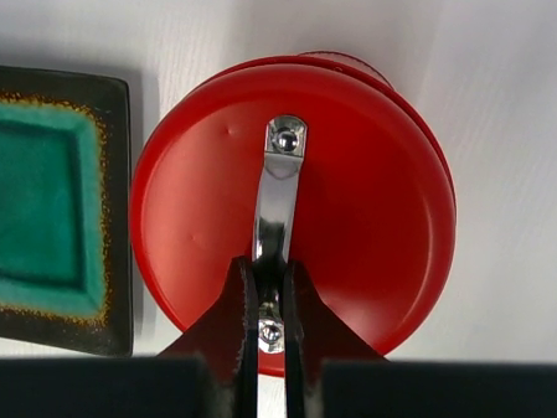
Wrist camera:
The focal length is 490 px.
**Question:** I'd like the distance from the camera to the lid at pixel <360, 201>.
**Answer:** 14.2 centimetres.

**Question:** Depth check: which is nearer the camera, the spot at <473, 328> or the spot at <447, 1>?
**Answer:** The spot at <447, 1>.

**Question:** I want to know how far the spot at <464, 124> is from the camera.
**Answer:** 28.6 centimetres.

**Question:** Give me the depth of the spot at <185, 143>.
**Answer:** 14.3 centimetres.

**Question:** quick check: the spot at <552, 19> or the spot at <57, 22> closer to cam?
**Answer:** The spot at <552, 19>.

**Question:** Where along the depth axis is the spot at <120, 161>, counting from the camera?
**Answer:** 30.8 centimetres.

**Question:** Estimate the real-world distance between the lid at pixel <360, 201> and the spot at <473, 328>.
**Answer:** 23.3 centimetres.

